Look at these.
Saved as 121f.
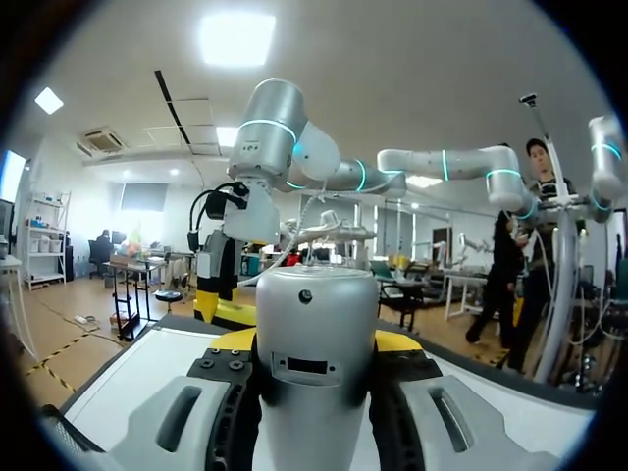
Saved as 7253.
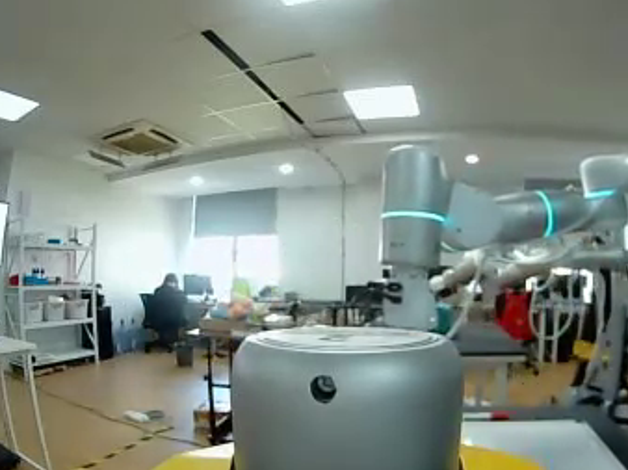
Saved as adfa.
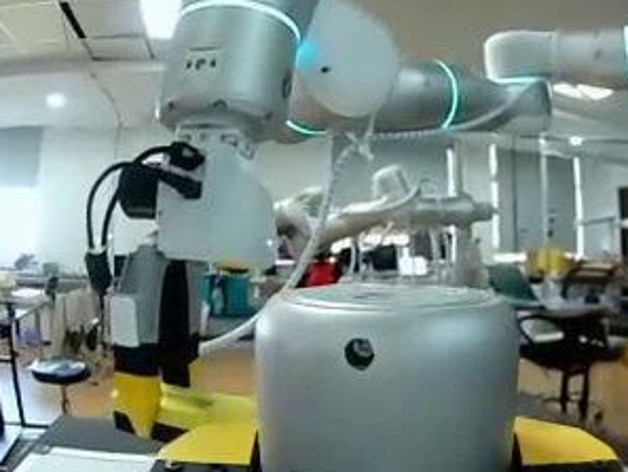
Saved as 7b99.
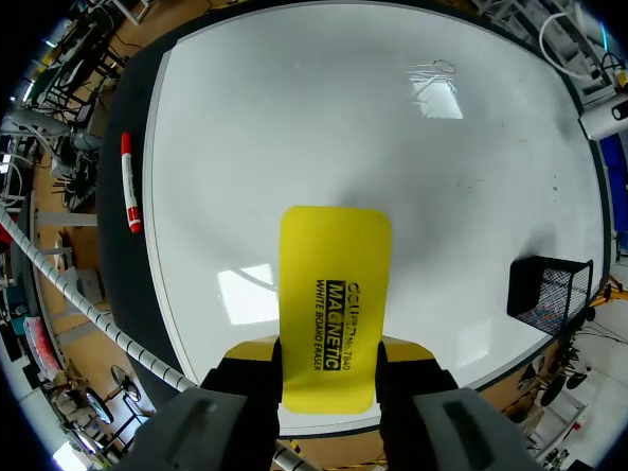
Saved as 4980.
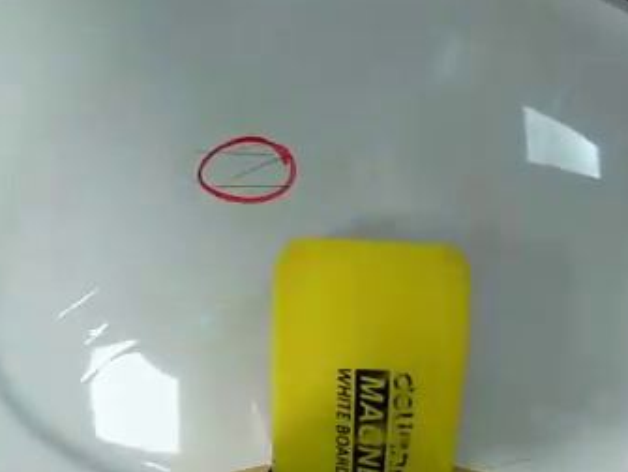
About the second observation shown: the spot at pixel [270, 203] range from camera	5.5 m
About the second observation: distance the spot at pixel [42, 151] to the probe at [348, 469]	5.3 m
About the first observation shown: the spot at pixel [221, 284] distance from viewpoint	0.3 m
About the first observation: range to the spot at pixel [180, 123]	2.1 m
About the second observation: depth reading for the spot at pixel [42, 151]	3.9 m
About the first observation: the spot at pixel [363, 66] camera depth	1.4 m
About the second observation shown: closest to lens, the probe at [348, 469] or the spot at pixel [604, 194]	The probe at [348, 469]
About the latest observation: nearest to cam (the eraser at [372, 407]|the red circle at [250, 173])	The eraser
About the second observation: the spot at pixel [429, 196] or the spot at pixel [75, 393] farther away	The spot at pixel [75, 393]
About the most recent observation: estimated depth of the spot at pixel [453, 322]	0.1 m
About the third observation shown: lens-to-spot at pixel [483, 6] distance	2.6 m
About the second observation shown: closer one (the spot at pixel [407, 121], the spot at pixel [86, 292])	The spot at pixel [407, 121]
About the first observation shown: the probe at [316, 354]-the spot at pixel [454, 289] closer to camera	The probe at [316, 354]
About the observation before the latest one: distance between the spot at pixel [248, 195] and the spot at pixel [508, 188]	0.3 m
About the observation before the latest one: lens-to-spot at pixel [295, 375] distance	0.1 m
